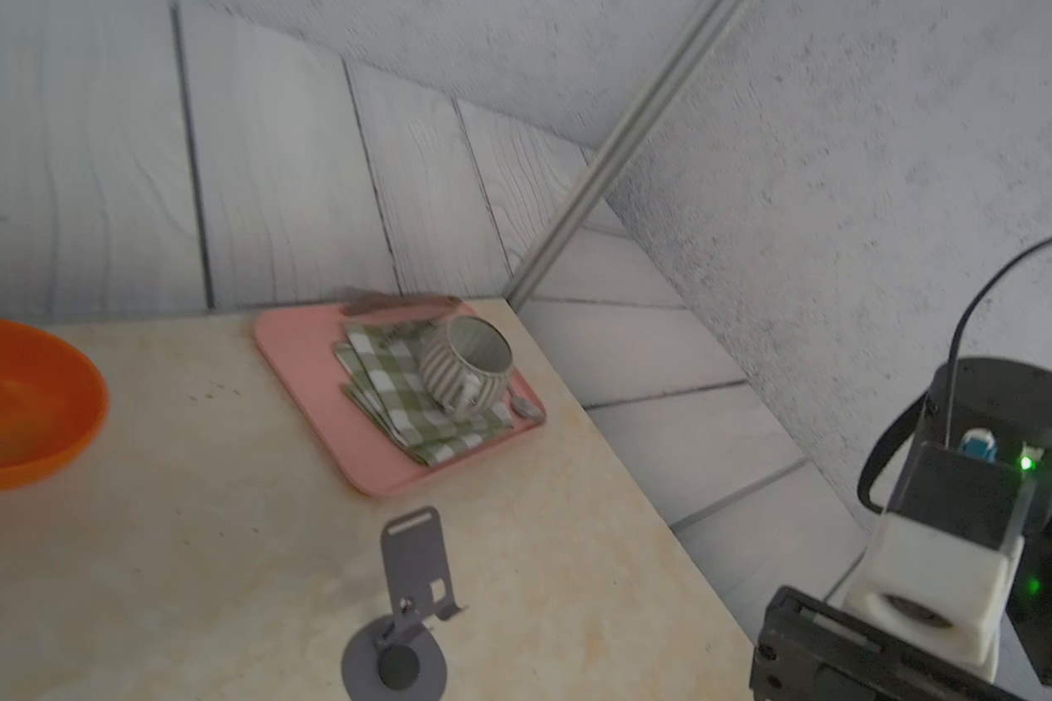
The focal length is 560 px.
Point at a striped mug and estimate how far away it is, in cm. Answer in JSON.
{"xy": [463, 360], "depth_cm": 59.1}
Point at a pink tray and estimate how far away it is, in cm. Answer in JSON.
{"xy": [296, 335], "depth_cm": 57.2}
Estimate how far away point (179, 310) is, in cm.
51.3
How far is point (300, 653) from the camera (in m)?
0.417
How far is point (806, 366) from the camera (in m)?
0.718
